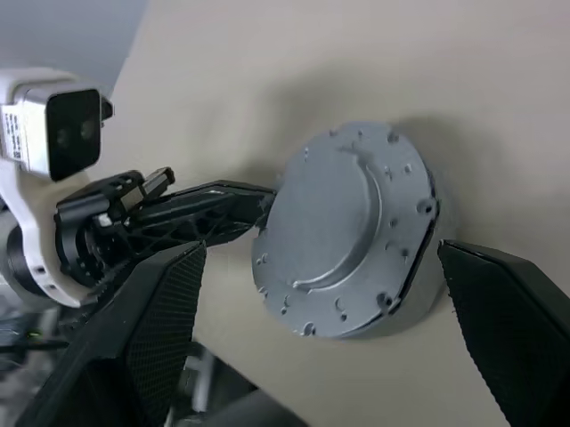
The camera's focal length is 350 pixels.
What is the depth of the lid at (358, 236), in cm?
13.1
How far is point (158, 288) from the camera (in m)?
0.068
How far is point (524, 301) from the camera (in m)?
0.065
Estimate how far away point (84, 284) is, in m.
0.167
